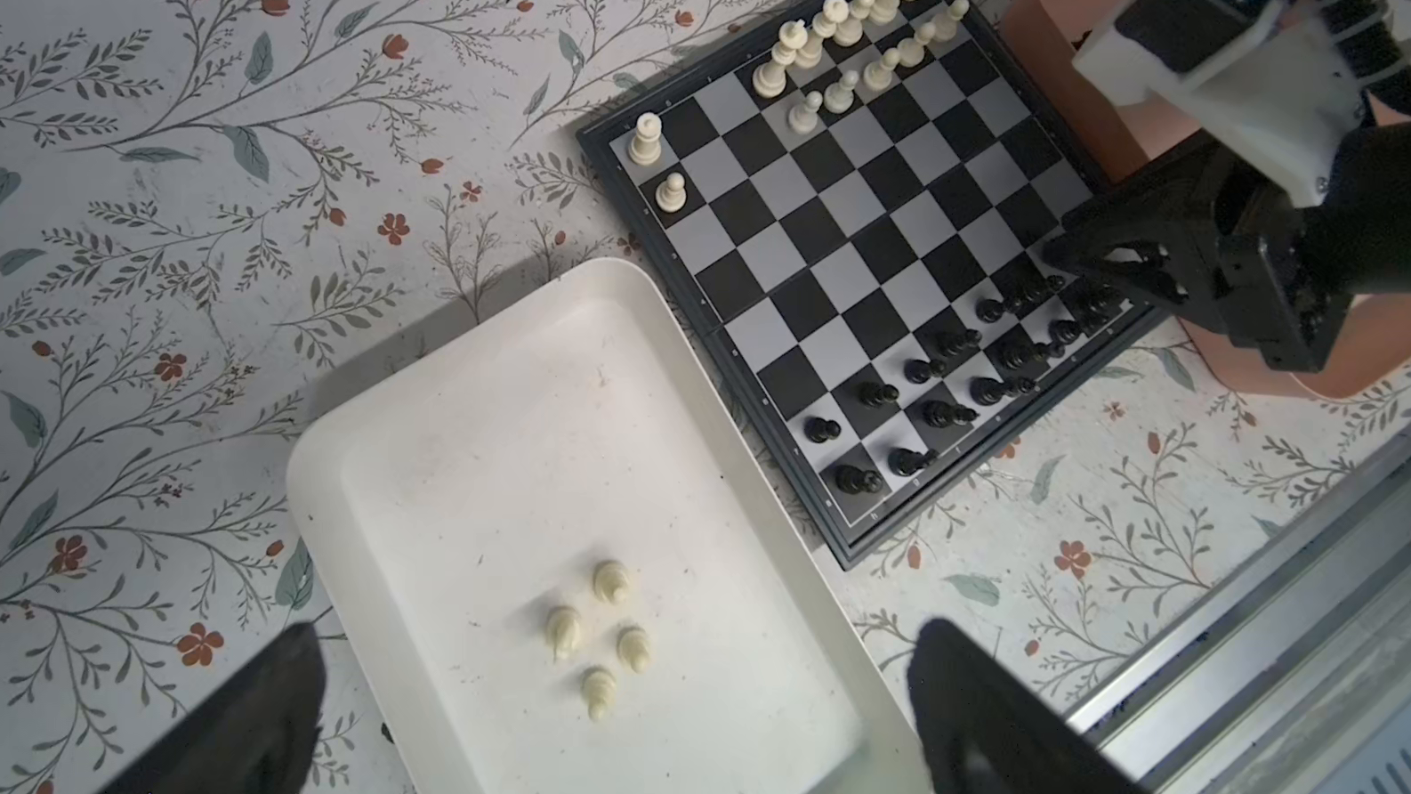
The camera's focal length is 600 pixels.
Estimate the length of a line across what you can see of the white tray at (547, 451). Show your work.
Actual size ≈ 19.0 cm
Opposite edges: (401, 752), (791, 527)
Size in pixels = √((791 − 401)² + (752 − 527)²) = 450 px
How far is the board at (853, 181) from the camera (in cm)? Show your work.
Actual size ≈ 24.8 cm
Opposite edges: (757, 26), (1013, 436)
Size in pixels = √((1013 − 757)² + (436 − 26)²) = 483 px
Distance = focal length × actual size ÷ size in pixels = 600 × 24.8 ÷ 483 = 30.8 cm
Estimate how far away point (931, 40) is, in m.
0.353
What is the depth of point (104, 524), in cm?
28.8
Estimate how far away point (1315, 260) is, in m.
0.225
